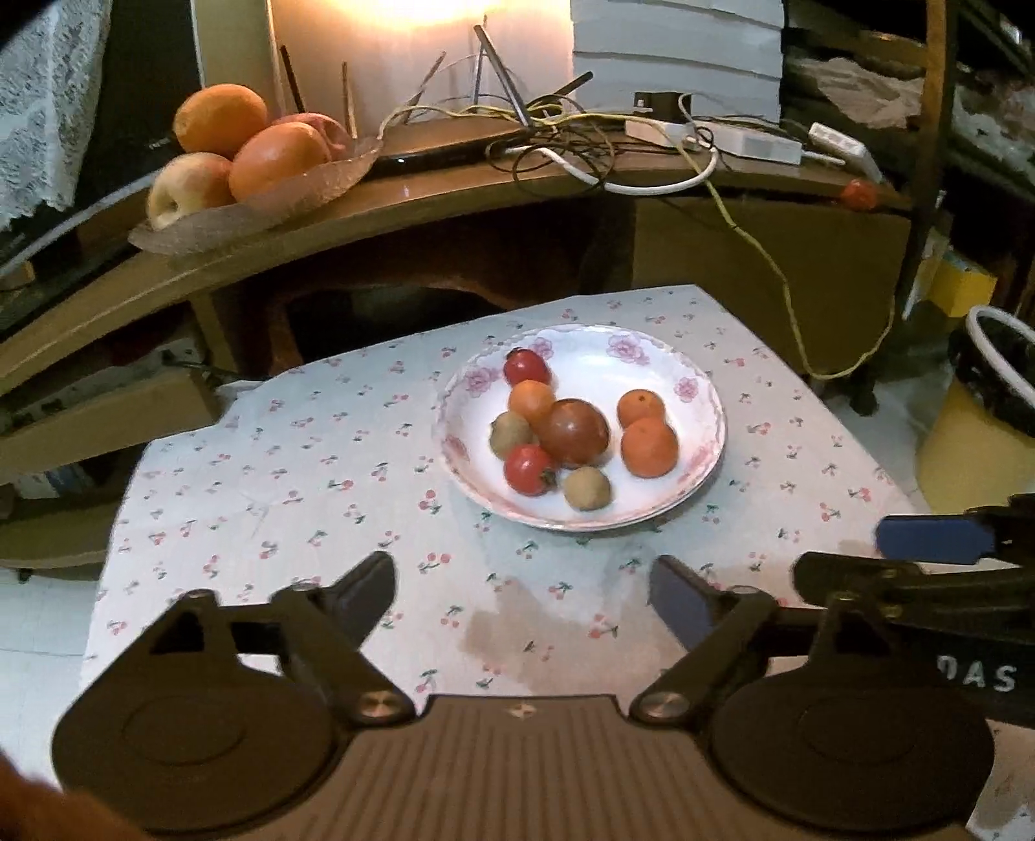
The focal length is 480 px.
If you cropped rows off the bottom of the photo one at a time, which of the damp stain or the dark red-brown fruit at [573, 432] would disappear first?
Answer:
the damp stain
Reading the picture as a north-up map, is the dark red-brown fruit at [573, 432] further south than the damp stain?
Answer:
no
